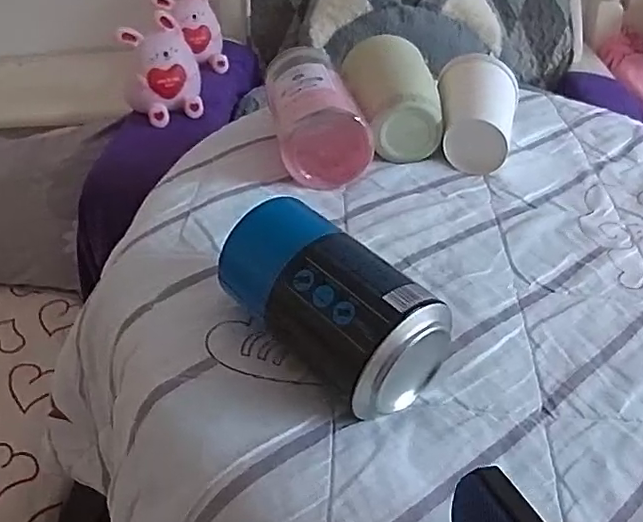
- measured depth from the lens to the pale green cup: 18 inches
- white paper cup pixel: [478, 113]
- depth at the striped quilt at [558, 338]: 13 inches
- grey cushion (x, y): [408, 23]
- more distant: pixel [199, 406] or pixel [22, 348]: pixel [22, 348]
